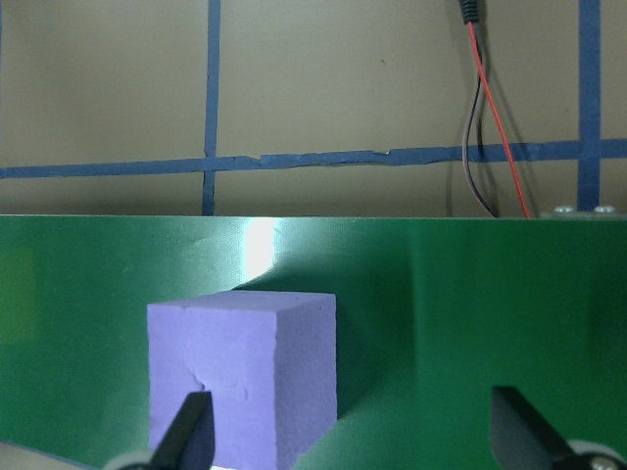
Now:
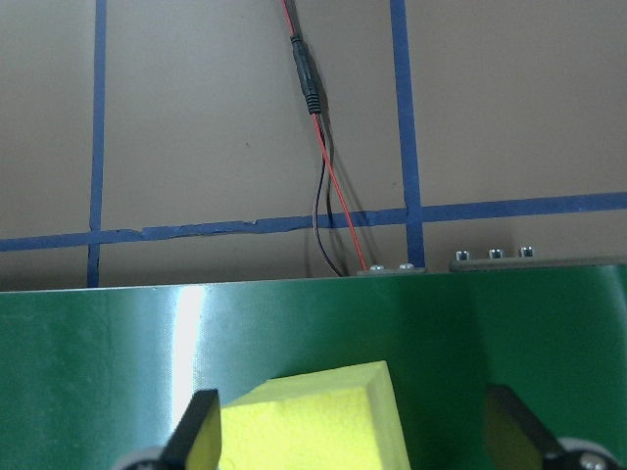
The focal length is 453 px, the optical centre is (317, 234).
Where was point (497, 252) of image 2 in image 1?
out of view
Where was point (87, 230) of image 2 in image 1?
[202, 156]
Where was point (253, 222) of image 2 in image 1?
[386, 152]
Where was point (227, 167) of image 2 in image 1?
[358, 89]
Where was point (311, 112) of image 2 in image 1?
[466, 20]
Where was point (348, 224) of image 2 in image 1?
[506, 158]
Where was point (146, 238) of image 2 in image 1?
[264, 166]
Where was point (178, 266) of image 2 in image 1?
[299, 198]
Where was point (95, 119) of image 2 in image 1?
[210, 34]
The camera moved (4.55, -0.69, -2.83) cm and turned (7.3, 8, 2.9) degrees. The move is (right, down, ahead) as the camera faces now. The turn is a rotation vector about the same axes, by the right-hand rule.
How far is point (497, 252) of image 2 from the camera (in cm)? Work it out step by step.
In image 1: out of view, so can't triangulate
Estimated depth ≈ 27.0 cm
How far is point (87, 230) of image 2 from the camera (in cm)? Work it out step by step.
In image 1: (202, 156)
Lens distortion: small
Without the rotation = (202, 156) rotated by (-7.3, -8, -2.9) degrees = (131, 220)
Shift in x = 131 - 87 = 44 px
Pixels from centre = 131 - 317 = -186 px
Depth = (focal length · move right - pixels from centre · move ahead) / shift = (453 · 4.55 - (-186) · (-2.83)) / 44 = (2061.15 - 526.38) / 44 = 1534.77 / 44 = 34.9 cm
